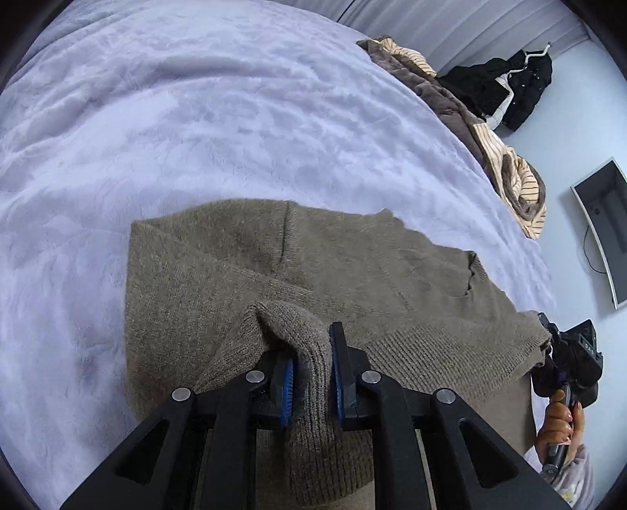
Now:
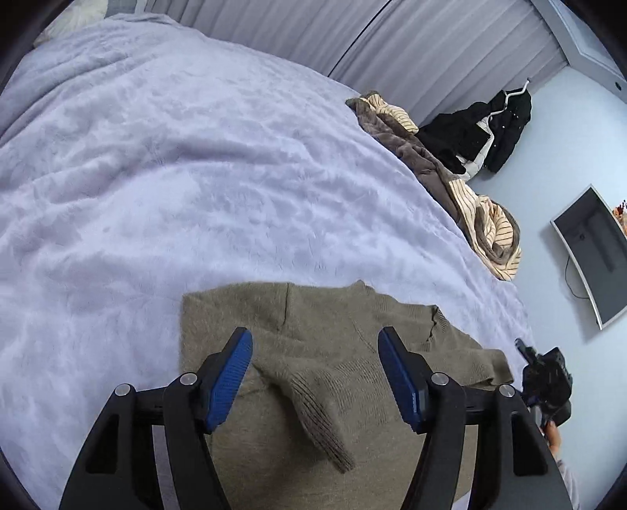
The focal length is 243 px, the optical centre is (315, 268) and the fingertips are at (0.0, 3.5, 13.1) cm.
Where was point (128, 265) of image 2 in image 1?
[73, 194]
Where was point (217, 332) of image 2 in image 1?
[174, 272]
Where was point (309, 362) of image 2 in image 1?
[318, 319]
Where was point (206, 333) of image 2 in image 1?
[157, 275]
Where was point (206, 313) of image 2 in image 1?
[158, 245]
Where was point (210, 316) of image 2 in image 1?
[164, 248]
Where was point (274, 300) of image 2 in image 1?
[267, 225]
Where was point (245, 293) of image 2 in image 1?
[222, 214]
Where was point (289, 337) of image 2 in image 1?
[287, 282]
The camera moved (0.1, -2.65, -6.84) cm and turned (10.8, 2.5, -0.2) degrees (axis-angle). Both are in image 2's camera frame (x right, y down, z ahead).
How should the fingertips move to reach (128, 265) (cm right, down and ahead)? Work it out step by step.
Match in image 1: (73, 194)
Lens distortion: too large to triangulate
Estimated depth: about 15.5 cm
Right of the camera: about -15.2 cm
Down from the camera: about -0.3 cm
From the fingertips = (right, down, depth) - fingertips = (-15.2, -0.3, 15.5) - (0.0, 3.5, 13.1) = (-15.2, -3.8, 2.4) cm
Between the fingers? no
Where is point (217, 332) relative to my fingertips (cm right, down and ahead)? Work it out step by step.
Match in image 1: (174, 272)
Lens distortion: significant, but it mostly cancels in the depth
Corrected for the turn = (174, 272) rotated by (-10.8, -2.5, 0.2) degrees = (156, 319)
Shift in x = 156 - 217 = -61 px
Pixels from centre = 156 - 315 = -159 px
Depth = (focal length * move right - pixels from centre * move ahead) / shift = (243 * 0.1 - (-159) * (-6.84)) / (-61) = (24.3 - 1087.56) / (-61) = -1063.26 / (-61) = 17.4 cm
Right of the camera: about -7.7 cm
Down from the camera: about 5.0 cm
From the fingertips = (right, down, depth) - fingertips = (-7.7, 5.0, 17.4) - (0.0, 3.5, 13.1) = (-7.7, 1.5, 4.3) cm
Between the fingers? no
